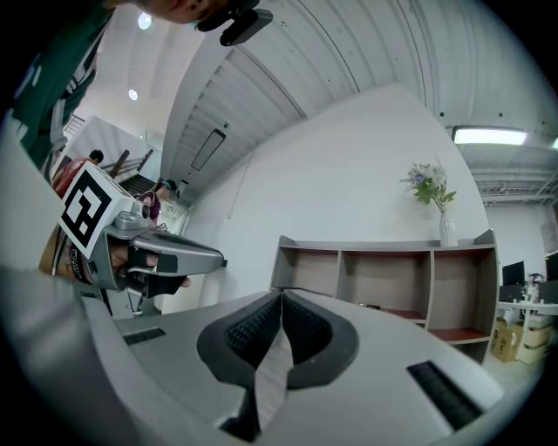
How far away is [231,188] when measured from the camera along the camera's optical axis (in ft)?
6.51

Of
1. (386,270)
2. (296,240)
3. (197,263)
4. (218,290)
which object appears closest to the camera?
(197,263)

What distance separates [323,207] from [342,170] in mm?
294

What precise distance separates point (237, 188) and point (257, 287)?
1423 mm

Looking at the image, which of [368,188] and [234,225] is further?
[234,225]

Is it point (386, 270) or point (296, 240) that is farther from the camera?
point (296, 240)

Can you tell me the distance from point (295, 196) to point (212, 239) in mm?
1344

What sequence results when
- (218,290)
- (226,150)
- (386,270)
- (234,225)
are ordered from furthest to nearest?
(226,150) > (234,225) > (218,290) > (386,270)

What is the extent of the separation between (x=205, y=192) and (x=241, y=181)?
2.16 m

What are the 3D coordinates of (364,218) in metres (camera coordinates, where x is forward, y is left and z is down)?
(0.591, -0.423, -0.026)

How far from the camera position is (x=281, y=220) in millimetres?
968

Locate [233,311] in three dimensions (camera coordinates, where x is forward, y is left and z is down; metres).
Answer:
(0.065, 0.027, 0.051)

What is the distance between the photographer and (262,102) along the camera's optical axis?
1.46 m

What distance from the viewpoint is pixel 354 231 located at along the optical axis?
603 millimetres

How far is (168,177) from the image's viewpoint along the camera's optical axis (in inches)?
124.66

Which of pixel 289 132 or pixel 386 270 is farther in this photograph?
pixel 289 132

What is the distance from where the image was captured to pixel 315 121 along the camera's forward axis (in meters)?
1.27

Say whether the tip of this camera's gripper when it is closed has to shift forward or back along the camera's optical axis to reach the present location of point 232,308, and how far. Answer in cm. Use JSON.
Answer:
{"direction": "back", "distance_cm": 3.9}

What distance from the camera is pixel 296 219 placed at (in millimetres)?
875

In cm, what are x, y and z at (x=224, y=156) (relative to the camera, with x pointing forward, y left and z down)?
(243.0, 115.0, -138.9)

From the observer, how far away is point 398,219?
48.1cm

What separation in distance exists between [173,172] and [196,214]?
1.52 m

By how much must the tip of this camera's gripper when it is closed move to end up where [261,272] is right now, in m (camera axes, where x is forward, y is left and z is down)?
(0.778, 0.120, 0.289)

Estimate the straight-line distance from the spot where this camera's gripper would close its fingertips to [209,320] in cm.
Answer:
5.9

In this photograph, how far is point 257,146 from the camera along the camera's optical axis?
207.8cm

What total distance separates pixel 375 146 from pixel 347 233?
63.1 cm

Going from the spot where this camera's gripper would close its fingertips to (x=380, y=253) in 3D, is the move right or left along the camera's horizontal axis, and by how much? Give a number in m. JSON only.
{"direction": "right", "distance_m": 0.375}
